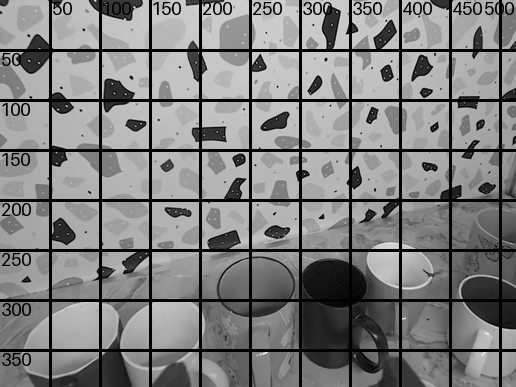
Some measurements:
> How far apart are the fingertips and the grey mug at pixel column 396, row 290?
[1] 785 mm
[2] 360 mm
[2]
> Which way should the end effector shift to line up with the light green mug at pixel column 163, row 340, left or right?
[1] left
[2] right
[1]
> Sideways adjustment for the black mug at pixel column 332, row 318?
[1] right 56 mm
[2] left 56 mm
[1]
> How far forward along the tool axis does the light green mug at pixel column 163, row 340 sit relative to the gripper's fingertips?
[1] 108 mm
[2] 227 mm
[2]
